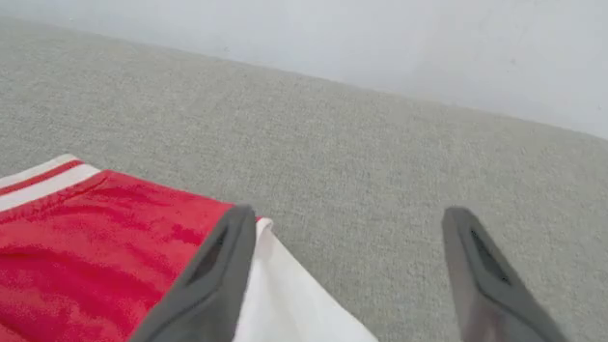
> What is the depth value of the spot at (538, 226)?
29.8 cm.
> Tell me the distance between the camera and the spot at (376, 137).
34.4 cm.
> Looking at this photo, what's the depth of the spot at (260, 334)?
21.2 cm.
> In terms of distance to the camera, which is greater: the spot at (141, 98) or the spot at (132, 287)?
The spot at (141, 98).
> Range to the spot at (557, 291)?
26.1 cm.
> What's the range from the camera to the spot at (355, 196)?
29.2 cm.
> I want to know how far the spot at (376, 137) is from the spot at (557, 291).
15.5 cm.
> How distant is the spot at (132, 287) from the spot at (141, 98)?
16.4 cm.
